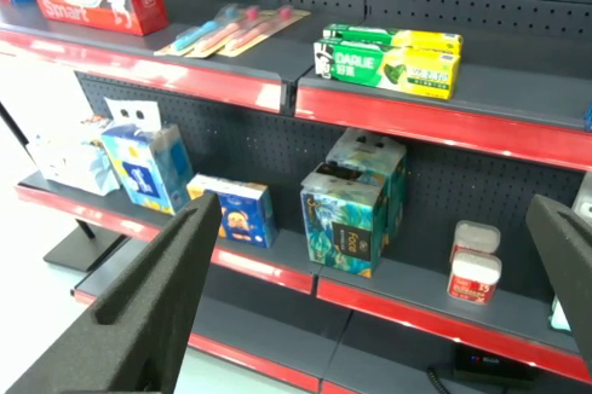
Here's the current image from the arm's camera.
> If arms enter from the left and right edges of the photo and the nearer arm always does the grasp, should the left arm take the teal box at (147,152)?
yes
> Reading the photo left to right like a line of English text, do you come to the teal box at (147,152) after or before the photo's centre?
before
